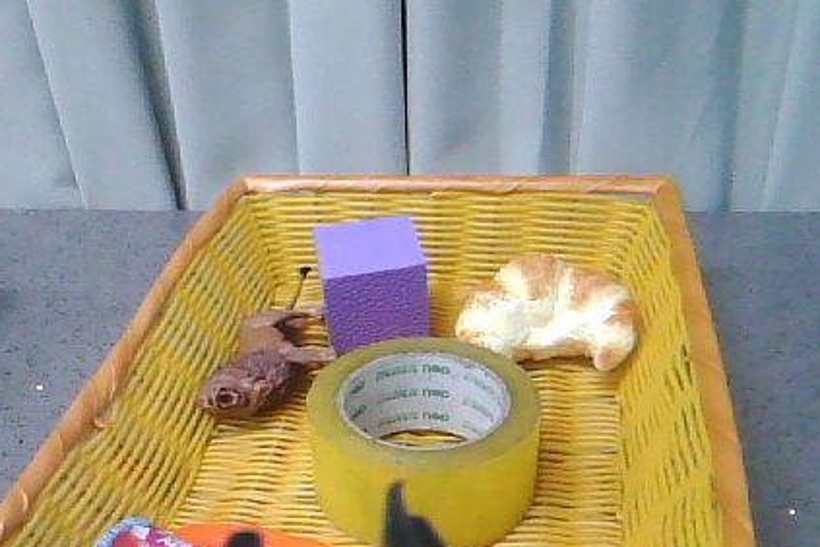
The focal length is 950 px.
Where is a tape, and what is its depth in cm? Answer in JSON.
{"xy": [466, 472], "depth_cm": 40.8}
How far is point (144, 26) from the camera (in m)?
0.730
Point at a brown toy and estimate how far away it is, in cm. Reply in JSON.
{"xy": [254, 381], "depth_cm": 51.1}
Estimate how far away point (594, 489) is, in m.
0.464
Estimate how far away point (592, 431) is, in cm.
49.7
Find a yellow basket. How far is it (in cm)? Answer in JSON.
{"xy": [642, 520], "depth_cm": 42.1}
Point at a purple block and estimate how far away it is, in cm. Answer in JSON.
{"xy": [371, 260], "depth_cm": 53.7}
